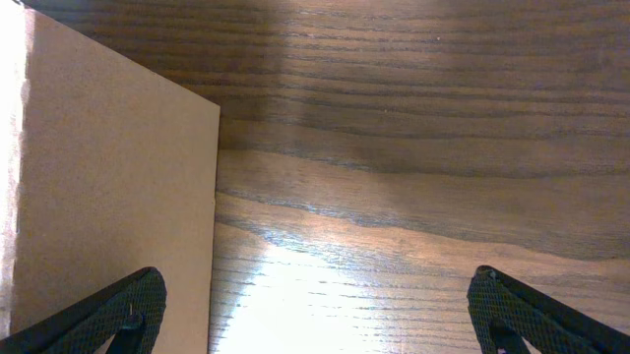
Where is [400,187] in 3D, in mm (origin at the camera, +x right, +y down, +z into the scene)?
(41, 5, 151)

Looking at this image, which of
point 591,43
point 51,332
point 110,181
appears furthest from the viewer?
point 591,43

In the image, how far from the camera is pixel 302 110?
0.154 m

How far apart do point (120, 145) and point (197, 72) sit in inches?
3.22

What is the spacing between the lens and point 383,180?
5.95 inches

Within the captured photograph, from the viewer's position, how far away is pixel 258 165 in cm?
15.7

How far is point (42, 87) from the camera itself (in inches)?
2.52

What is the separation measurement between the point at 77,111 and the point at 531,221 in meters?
0.175

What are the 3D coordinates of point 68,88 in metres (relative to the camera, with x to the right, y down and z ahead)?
(-0.054, -0.020, 0.070)

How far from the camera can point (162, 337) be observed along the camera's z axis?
0.397ft

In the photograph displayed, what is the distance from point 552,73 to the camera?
0.143m

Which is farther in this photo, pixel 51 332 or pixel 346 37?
pixel 346 37

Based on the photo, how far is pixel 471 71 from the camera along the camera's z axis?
0.479 ft

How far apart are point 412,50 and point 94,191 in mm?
137

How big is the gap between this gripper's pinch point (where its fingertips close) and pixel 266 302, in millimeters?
73

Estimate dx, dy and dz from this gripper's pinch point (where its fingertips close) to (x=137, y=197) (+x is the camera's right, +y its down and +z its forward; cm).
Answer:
(-5.3, -2.8, 0.2)

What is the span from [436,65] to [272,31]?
0.261 ft

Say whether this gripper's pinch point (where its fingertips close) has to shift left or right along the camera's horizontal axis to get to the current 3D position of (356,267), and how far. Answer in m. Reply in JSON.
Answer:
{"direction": "right", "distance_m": 0.022}

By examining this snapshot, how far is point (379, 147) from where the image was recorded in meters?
0.151

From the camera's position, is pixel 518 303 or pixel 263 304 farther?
pixel 263 304

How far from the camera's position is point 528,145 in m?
0.145

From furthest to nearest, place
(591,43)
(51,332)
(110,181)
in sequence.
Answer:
(591,43), (110,181), (51,332)

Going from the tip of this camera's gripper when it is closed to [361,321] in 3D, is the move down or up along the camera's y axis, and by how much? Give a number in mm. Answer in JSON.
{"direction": "down", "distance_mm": 36}

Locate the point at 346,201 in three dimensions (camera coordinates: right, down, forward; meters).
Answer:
(0.016, 0.012, 0.153)

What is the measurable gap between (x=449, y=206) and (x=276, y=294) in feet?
0.307

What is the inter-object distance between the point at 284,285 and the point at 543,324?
11.4 centimetres

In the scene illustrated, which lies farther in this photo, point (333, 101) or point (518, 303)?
point (333, 101)
